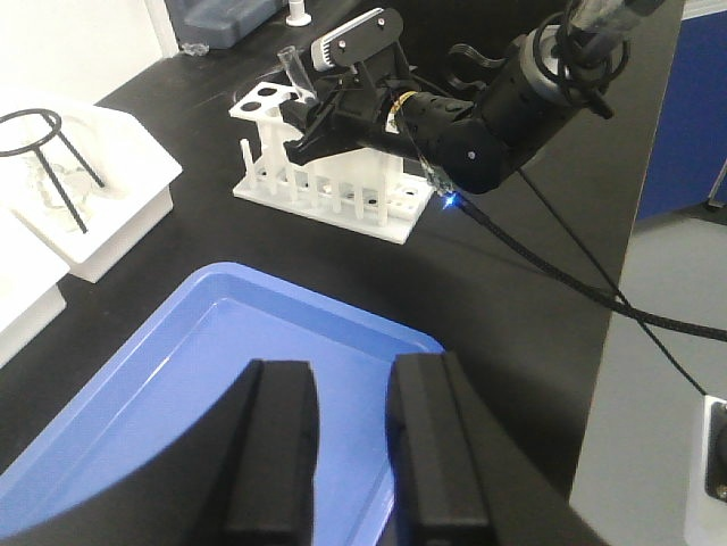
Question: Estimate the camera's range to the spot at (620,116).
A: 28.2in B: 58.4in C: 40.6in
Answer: A

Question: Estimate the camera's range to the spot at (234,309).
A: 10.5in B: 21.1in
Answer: B

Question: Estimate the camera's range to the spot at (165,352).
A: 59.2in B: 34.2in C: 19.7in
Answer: C

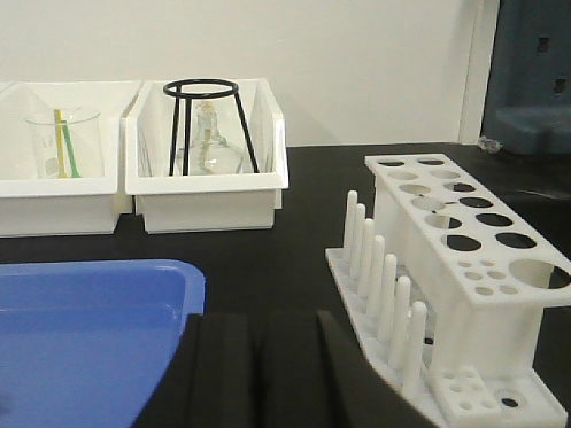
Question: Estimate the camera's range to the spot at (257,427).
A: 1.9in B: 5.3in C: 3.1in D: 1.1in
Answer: C

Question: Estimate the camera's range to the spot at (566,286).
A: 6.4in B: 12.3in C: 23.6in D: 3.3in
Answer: B

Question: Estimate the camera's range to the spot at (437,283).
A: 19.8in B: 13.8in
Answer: B

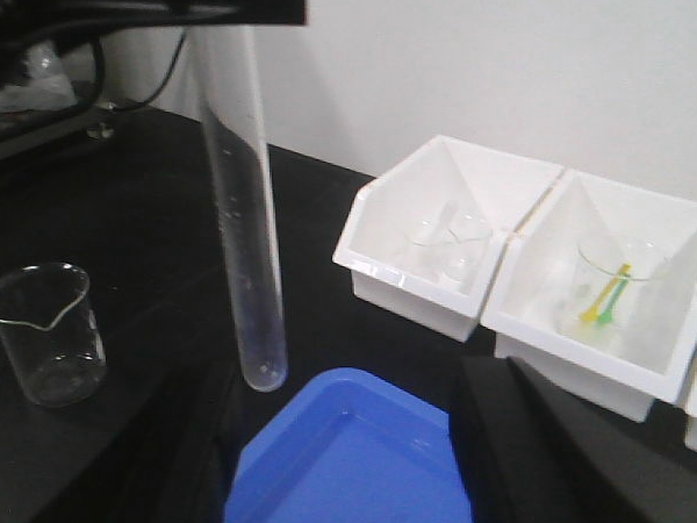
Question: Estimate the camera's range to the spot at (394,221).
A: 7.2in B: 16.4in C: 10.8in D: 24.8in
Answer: D

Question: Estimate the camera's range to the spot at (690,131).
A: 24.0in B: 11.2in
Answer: A

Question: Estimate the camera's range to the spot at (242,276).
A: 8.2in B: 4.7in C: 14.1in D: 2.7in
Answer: A

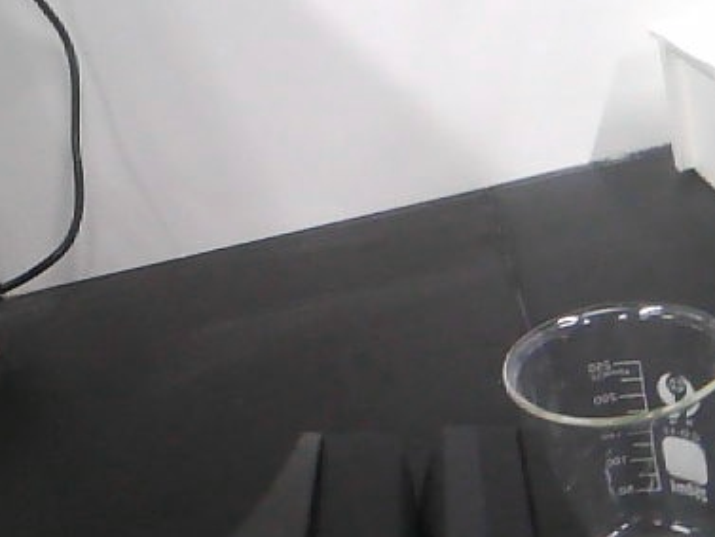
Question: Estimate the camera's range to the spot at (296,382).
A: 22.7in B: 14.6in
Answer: A

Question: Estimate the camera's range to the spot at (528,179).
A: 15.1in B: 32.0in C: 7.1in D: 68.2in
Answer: B

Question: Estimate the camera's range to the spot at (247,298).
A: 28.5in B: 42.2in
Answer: A

